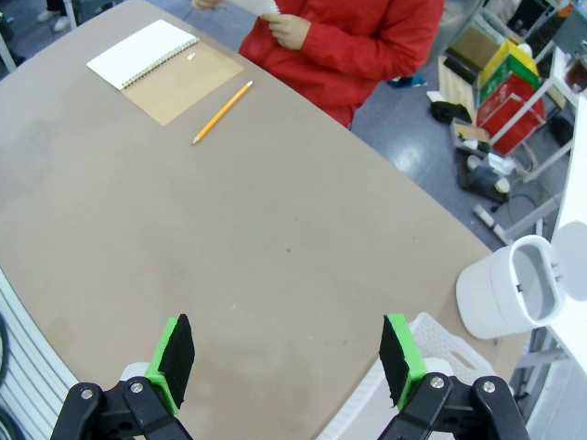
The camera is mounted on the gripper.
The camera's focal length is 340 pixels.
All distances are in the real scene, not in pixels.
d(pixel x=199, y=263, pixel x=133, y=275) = 9.7 centimeters.
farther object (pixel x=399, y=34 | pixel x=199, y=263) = Pixel x=399, y=34.
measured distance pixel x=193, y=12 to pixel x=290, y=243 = 218.1 centimeters.
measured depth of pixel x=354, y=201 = 53.9 centimeters.
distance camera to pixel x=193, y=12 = 194.9 centimeters.
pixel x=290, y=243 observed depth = 48.9 centimeters.
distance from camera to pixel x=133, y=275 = 42.8 centimeters.
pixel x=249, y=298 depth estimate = 44.6 centimeters.
